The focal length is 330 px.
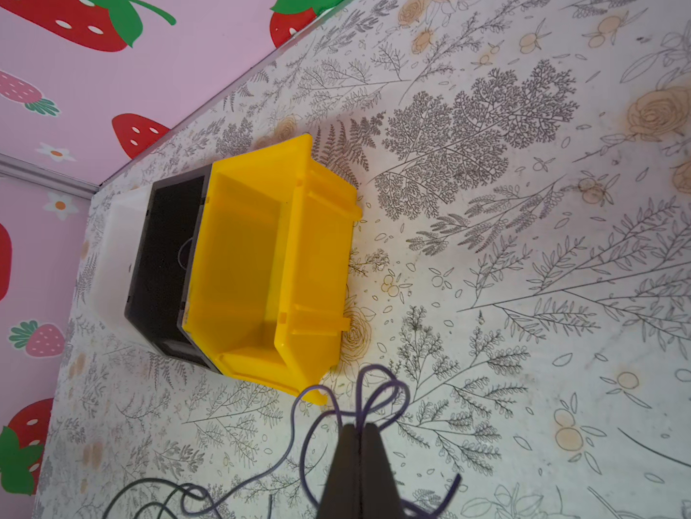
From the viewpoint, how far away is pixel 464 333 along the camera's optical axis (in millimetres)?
217

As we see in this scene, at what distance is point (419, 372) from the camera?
0.757ft

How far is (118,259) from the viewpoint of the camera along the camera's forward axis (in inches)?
17.69

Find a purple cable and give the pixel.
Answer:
(319, 389)

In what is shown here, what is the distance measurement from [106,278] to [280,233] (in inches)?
10.37

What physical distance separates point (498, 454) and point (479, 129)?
8.10 inches

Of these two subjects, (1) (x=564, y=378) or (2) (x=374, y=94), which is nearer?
(1) (x=564, y=378)

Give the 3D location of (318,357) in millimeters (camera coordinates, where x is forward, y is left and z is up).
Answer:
(243, 19, -68)

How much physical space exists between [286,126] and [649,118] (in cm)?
32.8

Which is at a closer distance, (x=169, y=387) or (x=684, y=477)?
(x=684, y=477)

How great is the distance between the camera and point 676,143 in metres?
0.17

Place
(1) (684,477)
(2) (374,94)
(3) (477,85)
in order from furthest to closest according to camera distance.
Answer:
1. (2) (374,94)
2. (3) (477,85)
3. (1) (684,477)

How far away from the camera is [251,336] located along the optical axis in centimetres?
32.4

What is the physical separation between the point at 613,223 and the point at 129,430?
23.14 inches

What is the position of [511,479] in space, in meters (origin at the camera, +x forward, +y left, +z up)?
(0.185, -0.098, -0.120)

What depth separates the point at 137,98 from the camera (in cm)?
55.8

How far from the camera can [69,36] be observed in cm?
46.0

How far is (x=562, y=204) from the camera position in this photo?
0.20m
